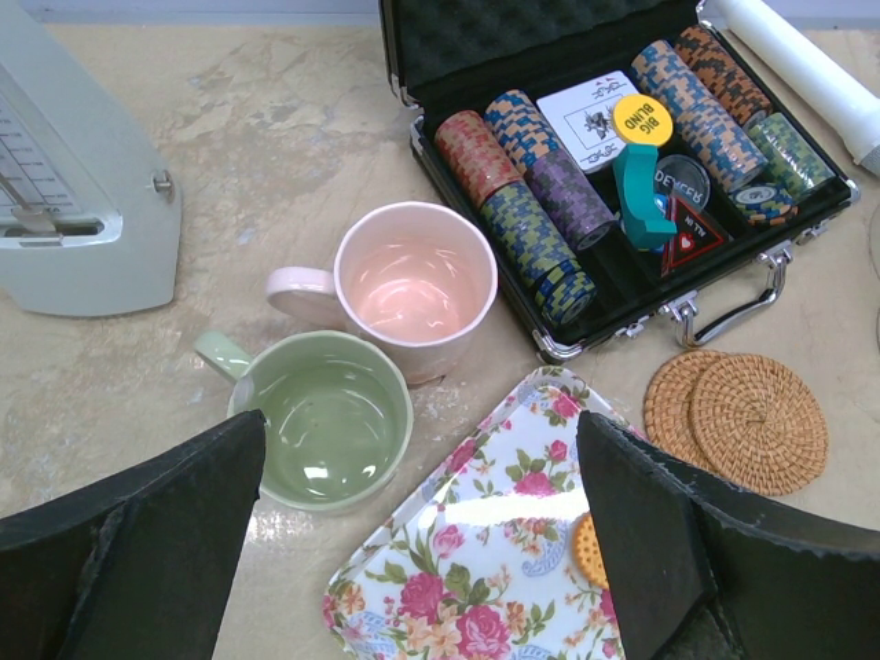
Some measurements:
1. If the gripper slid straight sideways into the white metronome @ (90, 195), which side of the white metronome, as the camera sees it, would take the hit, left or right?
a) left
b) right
b
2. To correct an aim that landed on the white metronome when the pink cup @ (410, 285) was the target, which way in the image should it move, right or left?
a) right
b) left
a
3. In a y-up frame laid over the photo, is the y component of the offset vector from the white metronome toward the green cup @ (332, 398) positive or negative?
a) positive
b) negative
b
